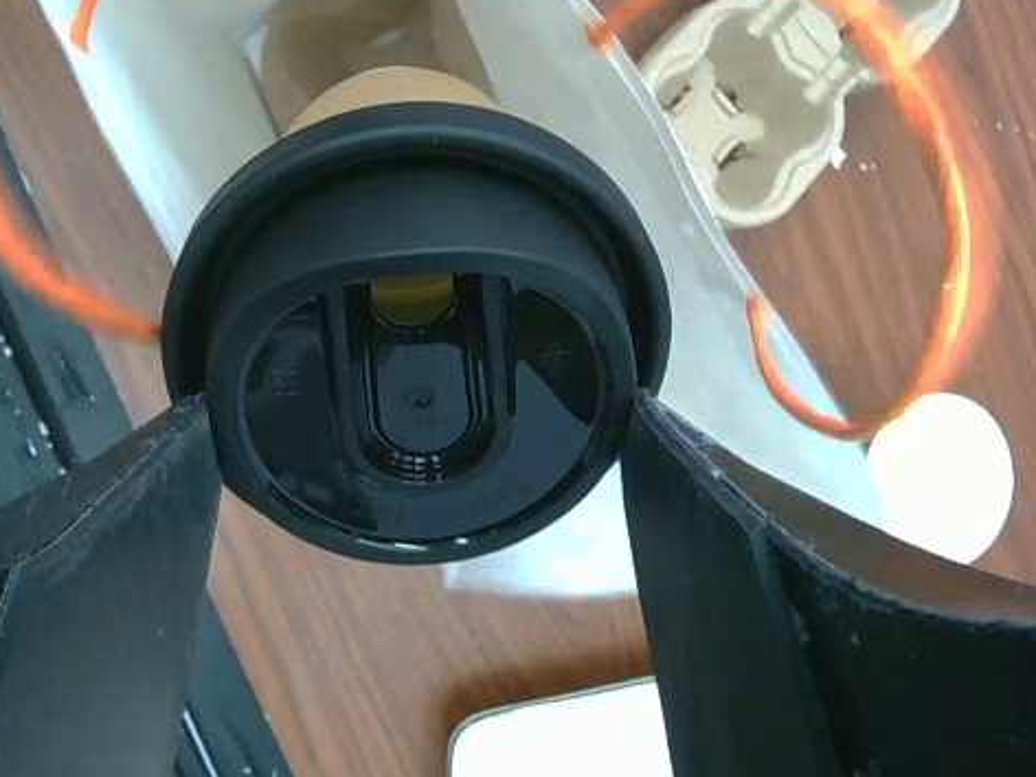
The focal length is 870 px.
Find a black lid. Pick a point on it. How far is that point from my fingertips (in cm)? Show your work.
Where the fingertips would meet: at (422, 407), depth ≈ 14.9 cm
Black lid: at (420, 321), depth ≈ 14.2 cm
Forward = object depth − fingertip depth = 14.2 − 14.9 = -0.7 cm
Right of the fingertips ≈ 0.0 cm
Down from the fingertips ≈ -1.5 cm
Total distance = √(forward² + right² + down²) = √((-0.7)² + 0.0² + (-1.5)²) = 1.7 cm
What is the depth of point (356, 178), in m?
0.13
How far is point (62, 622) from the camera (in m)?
0.08
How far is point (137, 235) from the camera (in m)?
0.43
